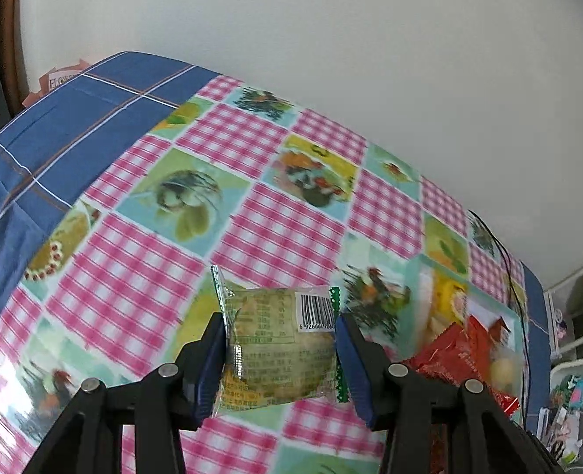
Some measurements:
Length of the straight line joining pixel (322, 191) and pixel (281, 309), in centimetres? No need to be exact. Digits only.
26
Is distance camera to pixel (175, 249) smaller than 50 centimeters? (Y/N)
Y
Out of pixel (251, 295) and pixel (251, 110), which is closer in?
pixel (251, 295)
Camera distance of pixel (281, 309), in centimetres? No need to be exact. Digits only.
11
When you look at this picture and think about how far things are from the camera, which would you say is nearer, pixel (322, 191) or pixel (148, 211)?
pixel (148, 211)
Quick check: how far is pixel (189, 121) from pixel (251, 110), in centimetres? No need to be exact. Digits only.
10
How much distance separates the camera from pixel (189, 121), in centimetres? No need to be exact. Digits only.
34
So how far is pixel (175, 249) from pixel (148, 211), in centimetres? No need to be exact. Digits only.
6
